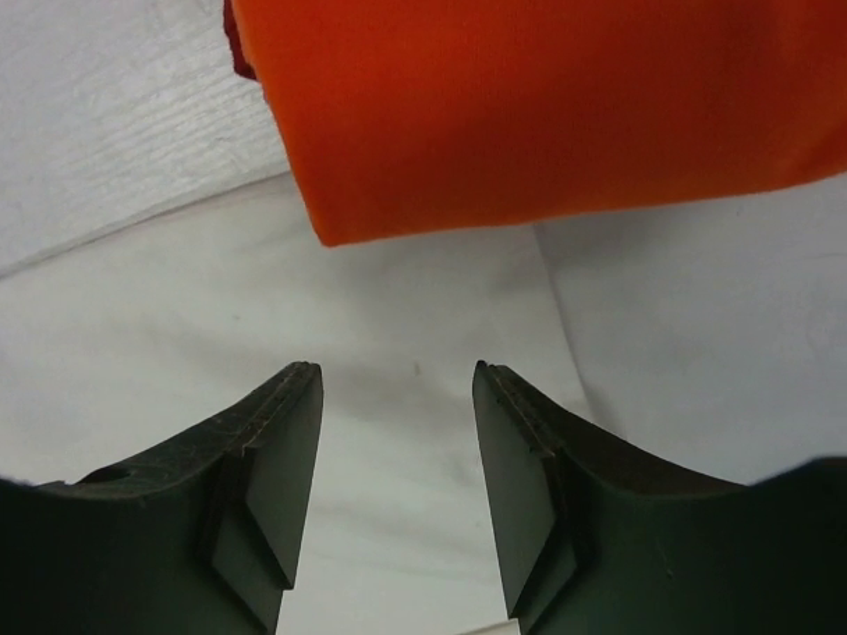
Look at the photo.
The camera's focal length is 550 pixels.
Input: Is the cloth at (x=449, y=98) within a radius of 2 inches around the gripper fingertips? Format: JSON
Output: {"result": false}
